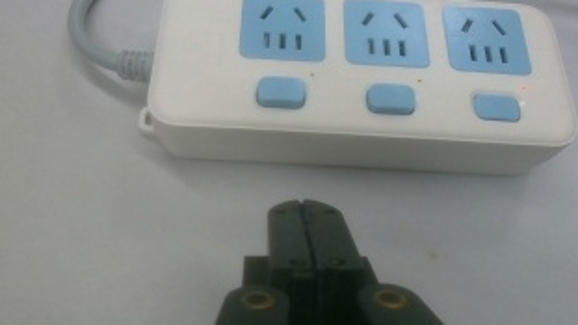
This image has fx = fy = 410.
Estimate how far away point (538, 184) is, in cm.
17.7
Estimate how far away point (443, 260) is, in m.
0.164
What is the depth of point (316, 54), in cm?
15.9
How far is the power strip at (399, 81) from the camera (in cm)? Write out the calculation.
True span ≈ 16.5 cm
Edges: (150, 68), (569, 90)
Span in pixels = √((569 − 150)² + (90 − 68)²) = 420 px
Distance from the camera = focal length × true span ÷ span in pixels = 410 × 16.5 ÷ 420 = 16.1 cm
